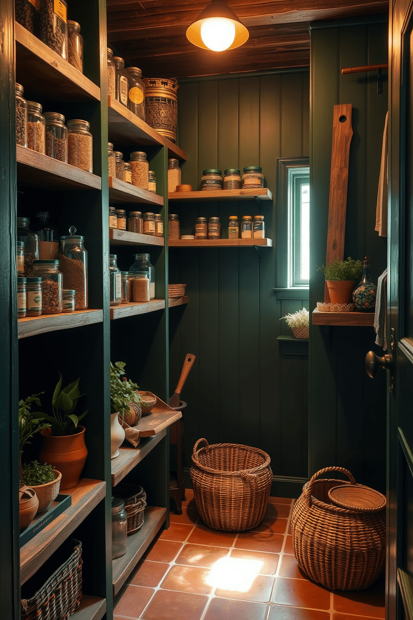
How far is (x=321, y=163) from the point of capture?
8.41 feet

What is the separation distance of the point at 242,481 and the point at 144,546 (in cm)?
58

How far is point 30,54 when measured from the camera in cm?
141

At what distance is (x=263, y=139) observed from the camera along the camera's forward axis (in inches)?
124

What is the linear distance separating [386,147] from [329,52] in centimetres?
78

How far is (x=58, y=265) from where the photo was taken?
159cm

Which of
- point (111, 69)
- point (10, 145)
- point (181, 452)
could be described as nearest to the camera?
point (10, 145)

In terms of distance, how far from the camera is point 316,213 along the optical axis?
258cm

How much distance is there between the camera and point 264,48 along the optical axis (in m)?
2.79

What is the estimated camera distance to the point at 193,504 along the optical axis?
3098 millimetres

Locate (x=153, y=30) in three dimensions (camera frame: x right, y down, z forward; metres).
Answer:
(-0.26, -1.37, 2.53)

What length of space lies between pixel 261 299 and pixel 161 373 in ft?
2.77

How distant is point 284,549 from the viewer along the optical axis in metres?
2.59

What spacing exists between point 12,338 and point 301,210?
8.09ft

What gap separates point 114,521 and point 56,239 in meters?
1.26

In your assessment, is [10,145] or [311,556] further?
[311,556]

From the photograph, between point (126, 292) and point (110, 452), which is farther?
point (126, 292)

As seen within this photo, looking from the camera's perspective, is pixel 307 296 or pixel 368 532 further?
pixel 307 296

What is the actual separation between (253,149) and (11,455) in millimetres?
2576

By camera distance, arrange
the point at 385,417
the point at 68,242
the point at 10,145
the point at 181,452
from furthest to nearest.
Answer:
1. the point at 181,452
2. the point at 385,417
3. the point at 68,242
4. the point at 10,145

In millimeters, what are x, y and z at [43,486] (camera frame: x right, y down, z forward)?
(-483, 525, 1533)

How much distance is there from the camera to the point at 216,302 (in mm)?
3291

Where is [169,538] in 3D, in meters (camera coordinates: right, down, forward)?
(-0.19, 1.20, 2.70)
